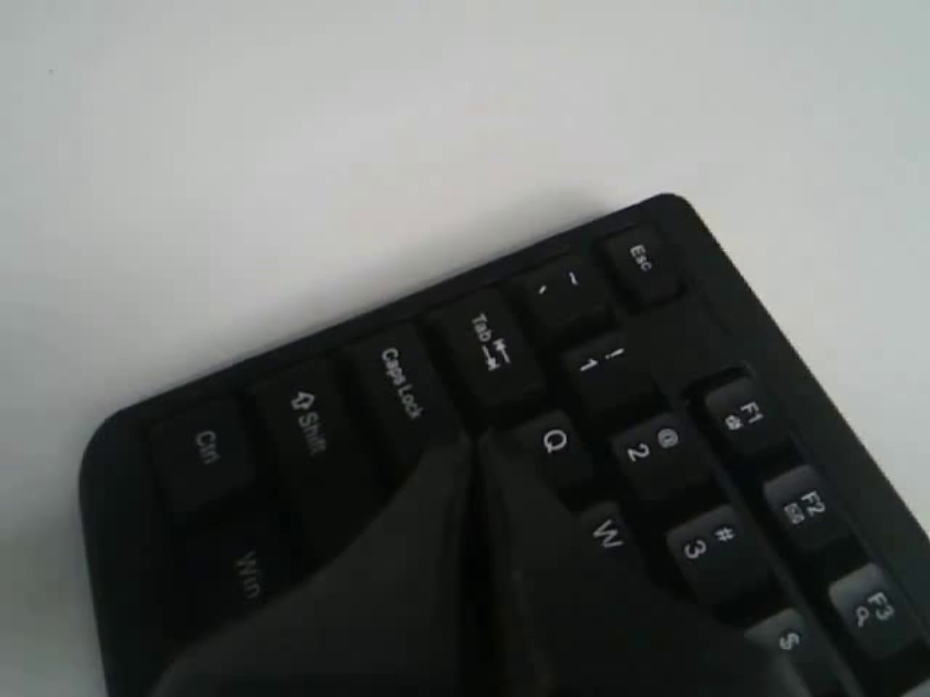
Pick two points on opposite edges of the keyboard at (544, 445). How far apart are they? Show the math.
True span ≈ 14.7 cm
Edge pixels: (89, 445), (860, 445)
Apparent span = 860 - 89 = 771 px
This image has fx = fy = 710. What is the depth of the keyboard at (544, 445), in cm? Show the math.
Depth = focal length * true span / apparent span = 710 * 14.7 / 771 = 13.5 cm
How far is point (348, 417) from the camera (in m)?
0.14
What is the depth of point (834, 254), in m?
0.17
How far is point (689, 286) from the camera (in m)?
0.15
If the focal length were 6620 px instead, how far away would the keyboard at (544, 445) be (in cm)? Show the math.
Depth = focal length * true span / apparent span = 6620 * 14.7 / 771 = 126.2 cm
